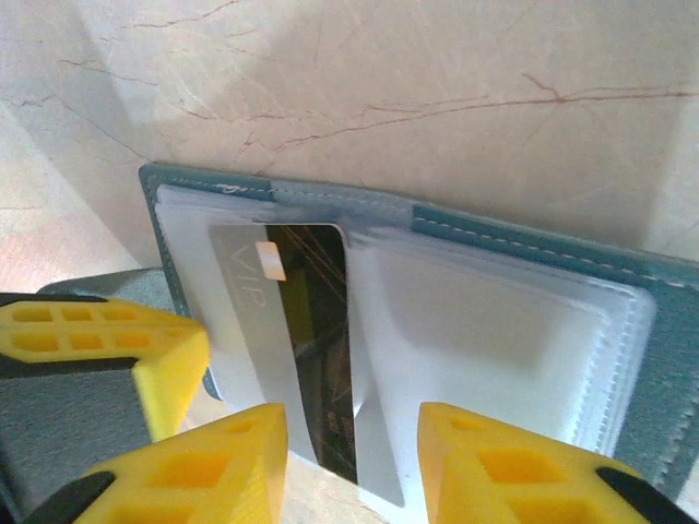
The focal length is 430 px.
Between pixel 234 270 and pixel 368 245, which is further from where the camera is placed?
pixel 234 270

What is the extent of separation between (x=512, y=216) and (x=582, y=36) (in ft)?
0.110

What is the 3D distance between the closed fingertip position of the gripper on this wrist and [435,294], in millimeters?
34

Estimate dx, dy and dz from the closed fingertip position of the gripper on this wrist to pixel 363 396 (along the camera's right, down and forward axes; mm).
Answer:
(4, 3, 31)

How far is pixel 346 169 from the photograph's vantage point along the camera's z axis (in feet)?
0.341

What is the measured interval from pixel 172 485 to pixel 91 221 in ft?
0.488

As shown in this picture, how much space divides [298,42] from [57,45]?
0.098 m

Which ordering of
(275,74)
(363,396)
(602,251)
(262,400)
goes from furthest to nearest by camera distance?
(262,400), (363,396), (275,74), (602,251)

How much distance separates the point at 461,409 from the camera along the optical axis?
8.3cm

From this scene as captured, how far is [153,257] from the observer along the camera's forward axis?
0.557 ft

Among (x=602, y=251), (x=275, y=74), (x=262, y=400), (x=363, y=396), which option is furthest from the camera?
(x=262, y=400)

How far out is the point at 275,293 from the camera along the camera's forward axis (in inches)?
4.93

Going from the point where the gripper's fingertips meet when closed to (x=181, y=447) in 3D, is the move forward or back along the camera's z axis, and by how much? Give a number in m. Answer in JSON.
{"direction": "back", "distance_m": 0.022}

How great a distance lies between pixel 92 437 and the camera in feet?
0.375

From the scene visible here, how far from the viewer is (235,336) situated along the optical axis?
148 mm

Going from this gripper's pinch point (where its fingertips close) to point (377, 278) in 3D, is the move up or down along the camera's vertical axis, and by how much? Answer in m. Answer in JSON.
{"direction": "up", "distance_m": 0.031}

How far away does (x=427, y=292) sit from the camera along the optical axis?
0.099m

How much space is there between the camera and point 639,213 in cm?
7.6

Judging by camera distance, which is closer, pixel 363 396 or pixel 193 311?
pixel 363 396

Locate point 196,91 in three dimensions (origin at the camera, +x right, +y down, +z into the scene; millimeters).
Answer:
(-41, -48, 118)

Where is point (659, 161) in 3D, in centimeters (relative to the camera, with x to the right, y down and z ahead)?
(5.3, -1.7, 7.1)

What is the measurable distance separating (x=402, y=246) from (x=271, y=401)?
0.284 ft

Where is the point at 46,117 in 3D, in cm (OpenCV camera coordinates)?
(-11.5, -5.6, 16.4)

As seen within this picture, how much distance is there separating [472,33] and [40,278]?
26.5cm

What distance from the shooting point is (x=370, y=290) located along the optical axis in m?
0.107

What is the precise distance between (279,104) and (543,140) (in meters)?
0.061

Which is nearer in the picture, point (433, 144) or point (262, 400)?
point (433, 144)
